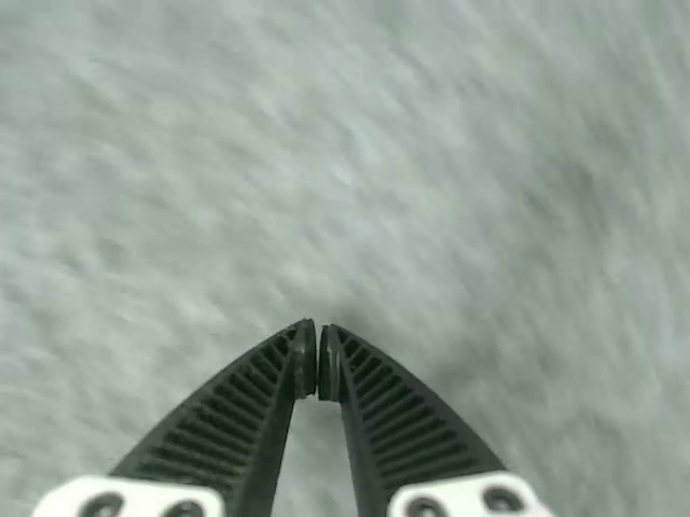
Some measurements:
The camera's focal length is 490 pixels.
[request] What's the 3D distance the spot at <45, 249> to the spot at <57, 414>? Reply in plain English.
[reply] They're about 0.043 m apart.
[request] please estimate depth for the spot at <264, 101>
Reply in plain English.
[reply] 0.138 m.
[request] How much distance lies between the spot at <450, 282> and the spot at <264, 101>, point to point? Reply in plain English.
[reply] Straight line: 0.075 m.
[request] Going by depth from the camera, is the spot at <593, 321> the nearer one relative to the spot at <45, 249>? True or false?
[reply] False
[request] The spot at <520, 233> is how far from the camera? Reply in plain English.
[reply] I'd say 0.151 m.
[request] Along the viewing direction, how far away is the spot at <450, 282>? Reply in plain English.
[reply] The camera is 0.147 m from the spot at <450, 282>.
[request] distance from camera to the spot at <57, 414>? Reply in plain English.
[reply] Somewhere near 0.129 m.
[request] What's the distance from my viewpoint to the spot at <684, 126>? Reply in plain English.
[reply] Its depth is about 0.159 m.
